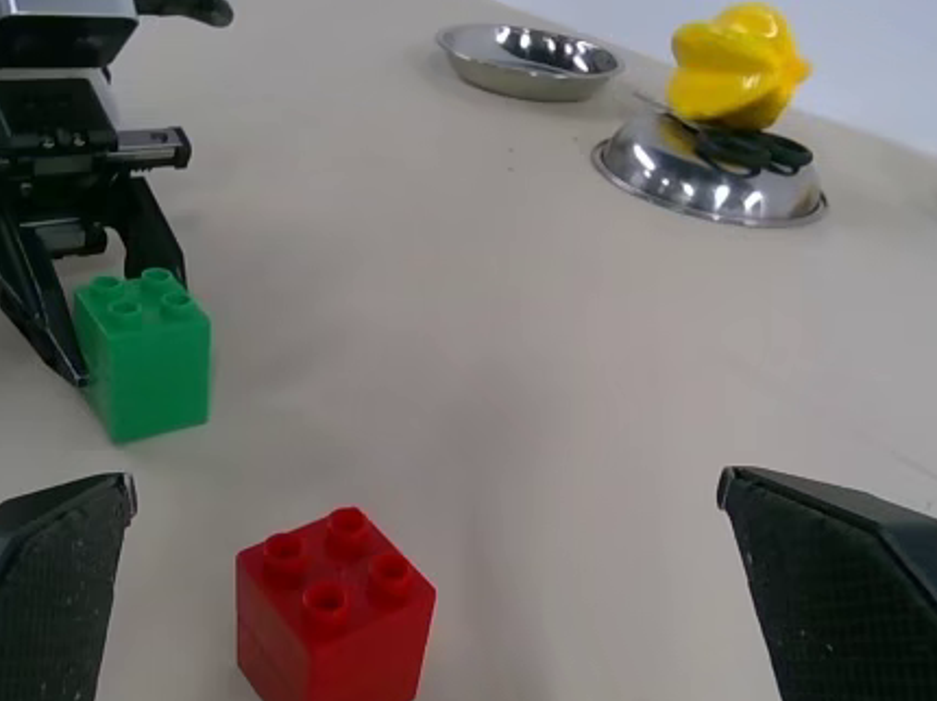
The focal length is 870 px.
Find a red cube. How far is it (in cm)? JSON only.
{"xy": [332, 601], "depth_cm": 18.3}
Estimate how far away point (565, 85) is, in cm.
61.9
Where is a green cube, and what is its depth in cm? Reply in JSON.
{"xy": [144, 331], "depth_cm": 25.5}
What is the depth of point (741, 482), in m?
0.100
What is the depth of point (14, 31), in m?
0.250
